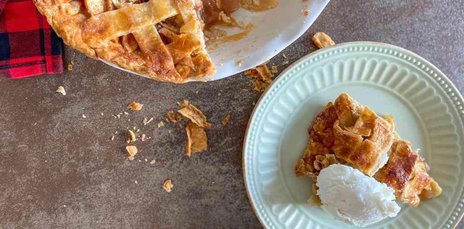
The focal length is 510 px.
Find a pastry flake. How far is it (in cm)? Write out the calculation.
Position in the image: (195, 138)
Endpoints: (192, 121), (196, 152)
Apparent size = sqrt((196 - 192)^2 + (152 - 121)^2) = 31 px
True size ≈ 2.7 cm
Distance = focal length * true size / apparent size = 510 * 2.7 / 31 = 44.4 cm
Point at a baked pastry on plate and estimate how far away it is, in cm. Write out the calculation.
Position in the image: (365, 150)
Endpoints: (311, 123), (441, 189)
Apparent size = sqrt((441 - 311)^2 + (189 - 123)^2) = 146 px
True size ≈ 12.2 cm
Distance = focal length * true size / apparent size = 510 * 12.2 / 146 = 42.6 cm
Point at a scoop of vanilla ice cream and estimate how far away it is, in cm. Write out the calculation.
Position in the image: (355, 195)
Endpoints: (317, 179), (397, 213)
Apparent size = sqrt((397 - 317)^2 + (213 - 179)^2) = 87 px
True size ≈ 6.9 cm
Distance = focal length * true size / apparent size = 510 * 6.9 / 87 = 40.4 cm
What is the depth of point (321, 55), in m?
0.443
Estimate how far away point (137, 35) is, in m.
0.359
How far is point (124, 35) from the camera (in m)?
0.359
